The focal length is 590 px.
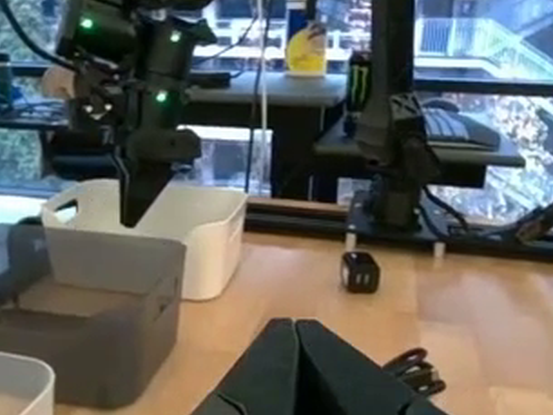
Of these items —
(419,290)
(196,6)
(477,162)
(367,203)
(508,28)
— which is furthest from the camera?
(508,28)

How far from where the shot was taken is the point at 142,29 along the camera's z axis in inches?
22.37

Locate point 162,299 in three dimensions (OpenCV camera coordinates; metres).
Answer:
(-0.084, 0.068, 0.422)

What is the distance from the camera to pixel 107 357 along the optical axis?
14.72 inches

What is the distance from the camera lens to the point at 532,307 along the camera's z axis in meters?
0.597

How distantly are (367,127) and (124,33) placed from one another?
1.059 ft

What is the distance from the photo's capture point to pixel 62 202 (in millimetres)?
622

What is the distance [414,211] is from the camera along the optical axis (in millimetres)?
765

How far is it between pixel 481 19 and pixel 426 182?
9.375 ft

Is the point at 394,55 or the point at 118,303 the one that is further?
the point at 394,55

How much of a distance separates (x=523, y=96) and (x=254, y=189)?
2.689 metres

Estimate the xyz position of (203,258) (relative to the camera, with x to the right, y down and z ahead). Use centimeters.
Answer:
(-7.0, 4.9, 55.2)

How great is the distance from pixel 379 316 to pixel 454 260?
0.202 m

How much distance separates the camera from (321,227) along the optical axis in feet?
2.535

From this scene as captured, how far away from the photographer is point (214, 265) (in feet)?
1.849

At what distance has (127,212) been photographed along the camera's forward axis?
58.0 centimetres

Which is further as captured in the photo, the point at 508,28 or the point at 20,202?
the point at 20,202

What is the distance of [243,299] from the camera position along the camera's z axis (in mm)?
576

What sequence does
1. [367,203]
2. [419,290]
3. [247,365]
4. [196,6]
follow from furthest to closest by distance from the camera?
[367,203]
[419,290]
[196,6]
[247,365]

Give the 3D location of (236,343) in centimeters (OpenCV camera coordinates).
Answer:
(-3.4, 11.5, 49.0)

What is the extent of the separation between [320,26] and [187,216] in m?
0.966

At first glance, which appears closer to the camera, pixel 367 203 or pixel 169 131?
pixel 169 131

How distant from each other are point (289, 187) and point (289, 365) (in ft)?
3.349
